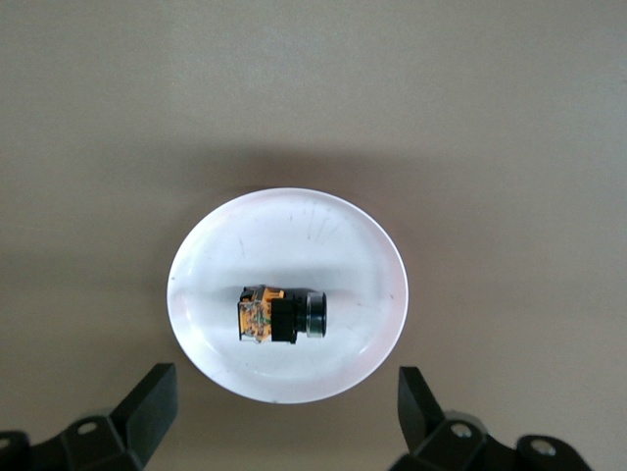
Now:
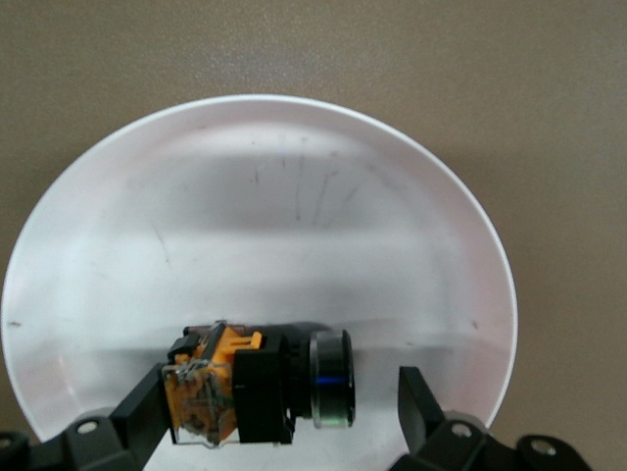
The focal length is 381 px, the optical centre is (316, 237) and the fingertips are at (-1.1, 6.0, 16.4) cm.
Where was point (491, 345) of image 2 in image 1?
[397, 307]
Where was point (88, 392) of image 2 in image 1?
[194, 315]
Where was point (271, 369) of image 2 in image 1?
[288, 308]
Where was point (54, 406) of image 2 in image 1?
[181, 321]
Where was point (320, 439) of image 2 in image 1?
[308, 342]
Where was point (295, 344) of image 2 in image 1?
[299, 297]
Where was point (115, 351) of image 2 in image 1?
[208, 297]
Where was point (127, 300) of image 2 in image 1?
[218, 271]
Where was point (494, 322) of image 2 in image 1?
[400, 296]
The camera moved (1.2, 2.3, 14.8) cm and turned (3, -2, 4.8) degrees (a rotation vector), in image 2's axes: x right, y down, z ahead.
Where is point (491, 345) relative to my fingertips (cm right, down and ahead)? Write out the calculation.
Match in image 1: (397, 307)
Lens distortion: small
Without the rotation = (397, 307) rotated by (-3, 2, -4.8) degrees = (418, 321)
Parallax in x = 418 − 491 = -73 px
Pixels from centre = 418 − 316 = 102 px
Depth = (focal length × move right − pixels from centre × move ahead) / parallax = (381 × 1.2 − 102 × 14.8) / (-73) = (457.2 − 1509.6) / (-73) = -1052.4 / (-73) = 14.4 cm
Right of the camera = (x − centre x) × depth / focal length = (491 − 316) × 14.4 / 381 = 6.6 cm
Down from the camera = (y − centre y) × depth / focal length = (345 − 237) × 14.4 / 381 = 4.1 cm
From the fingertips = (right, down, depth) − fingertips = (6.6, 4.1, 14.4) − (-1.1, 6.0, 16.4) = (7.7, -1.9, -2.0) cm
Is that point where the fingertips would close? no
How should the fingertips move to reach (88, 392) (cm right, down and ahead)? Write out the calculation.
Match in image 1: (194, 315)
Lens distortion: small
Without the rotation = (194, 315) rotated by (-3, 2, -4.8) degrees = (215, 345)
Parallax in x = 215 − 88 = 127 px
Pixels from centre = 215 − 316 = -101 px
Depth = (focal length × move right − pixels from centre × move ahead) / parallax = (381 × 1.2 − (-101) × 14.8) / 127 = (457.2 − (-1494.8)) / 127 = 1952 / 127 = 15.4 cm
Right of the camera = (x − centre x) × depth / focal length = (88 − 316) × 15.4 / 381 = -9.2 cm
Down from the camera = (y − centre y) × depth / focal length = (392 − 237) × 15.4 / 381 = 6.3 cm
From the fingertips = (right, down, depth) − fingertips = (-9.2, 6.3, 15.4) − (-1.1, 6.0, 16.4) = (-8.1, 0.3, -1.0) cm
Is that point where the fingertips would close? no
